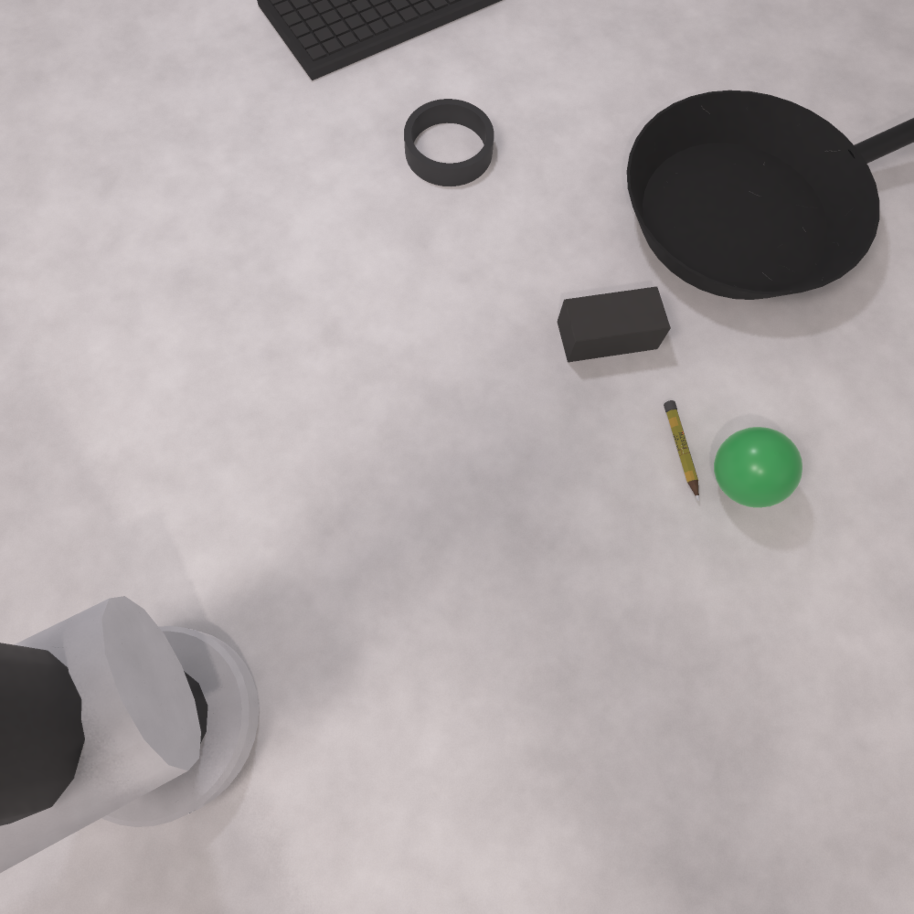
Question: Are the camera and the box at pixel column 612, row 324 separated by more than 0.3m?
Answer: yes

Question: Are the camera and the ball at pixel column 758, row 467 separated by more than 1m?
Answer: no

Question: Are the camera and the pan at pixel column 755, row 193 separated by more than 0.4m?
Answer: yes

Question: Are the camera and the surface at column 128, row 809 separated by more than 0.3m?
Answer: yes

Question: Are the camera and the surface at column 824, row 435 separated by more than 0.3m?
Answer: yes

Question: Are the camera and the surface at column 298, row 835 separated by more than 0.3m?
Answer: yes

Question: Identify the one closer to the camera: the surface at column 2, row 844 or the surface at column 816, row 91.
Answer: the surface at column 2, row 844

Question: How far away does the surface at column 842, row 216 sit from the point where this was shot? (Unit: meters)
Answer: 0.659m

